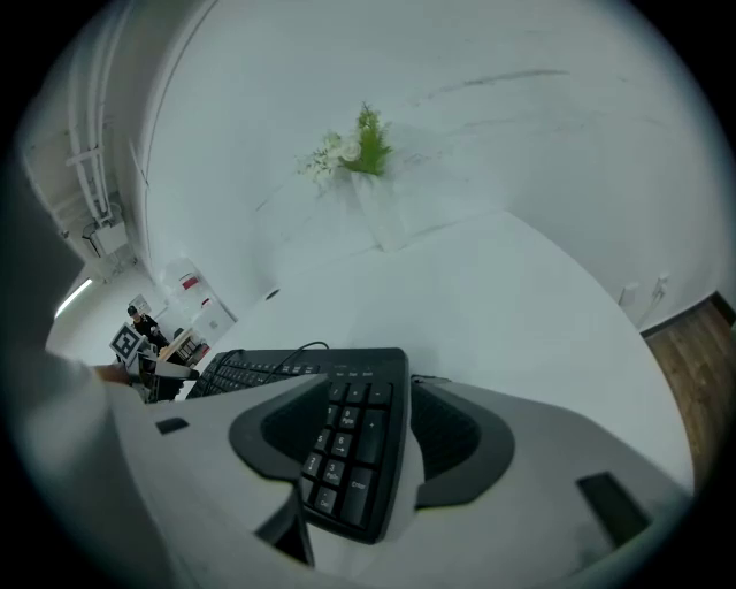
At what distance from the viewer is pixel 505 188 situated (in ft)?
1.01

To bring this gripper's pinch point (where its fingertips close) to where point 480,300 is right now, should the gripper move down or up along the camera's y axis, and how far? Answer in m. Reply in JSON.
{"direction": "up", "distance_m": 0.041}

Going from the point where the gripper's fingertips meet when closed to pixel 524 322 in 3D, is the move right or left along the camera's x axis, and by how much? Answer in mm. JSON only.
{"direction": "right", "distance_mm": 154}

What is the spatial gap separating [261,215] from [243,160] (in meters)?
0.22

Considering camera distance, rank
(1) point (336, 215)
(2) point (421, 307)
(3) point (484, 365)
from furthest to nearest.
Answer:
(1) point (336, 215) → (2) point (421, 307) → (3) point (484, 365)

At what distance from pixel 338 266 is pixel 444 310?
1.282 ft

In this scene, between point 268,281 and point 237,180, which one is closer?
point 237,180

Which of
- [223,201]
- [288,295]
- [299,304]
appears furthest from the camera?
[223,201]

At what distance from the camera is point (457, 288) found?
21.7cm

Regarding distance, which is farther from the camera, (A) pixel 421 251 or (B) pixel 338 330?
(A) pixel 421 251

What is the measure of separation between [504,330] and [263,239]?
801 mm

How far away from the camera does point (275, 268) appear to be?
0.73 m

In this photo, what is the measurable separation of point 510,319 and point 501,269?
91mm

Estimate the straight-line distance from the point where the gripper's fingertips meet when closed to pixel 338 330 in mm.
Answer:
161

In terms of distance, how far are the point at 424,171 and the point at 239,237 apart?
81.4 cm

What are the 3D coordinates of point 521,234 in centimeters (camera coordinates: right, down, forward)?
(26.7, -9.9, 23.8)

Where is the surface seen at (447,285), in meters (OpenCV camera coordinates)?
(0.111, -0.007, 0.231)

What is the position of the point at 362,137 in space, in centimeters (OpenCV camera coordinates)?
(-1.1, -28.6, 26.2)

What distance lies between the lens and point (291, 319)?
1.232 feet

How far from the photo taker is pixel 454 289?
0.716 ft

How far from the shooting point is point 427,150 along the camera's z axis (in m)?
0.33

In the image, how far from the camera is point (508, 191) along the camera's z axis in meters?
0.31

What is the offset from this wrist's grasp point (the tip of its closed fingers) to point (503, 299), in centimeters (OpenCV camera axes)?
(15.6, -4.3, 5.8)

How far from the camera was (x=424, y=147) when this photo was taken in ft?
1.06

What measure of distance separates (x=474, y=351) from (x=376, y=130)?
39.0 centimetres

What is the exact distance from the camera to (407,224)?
44.2 centimetres

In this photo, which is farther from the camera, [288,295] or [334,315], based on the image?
[288,295]
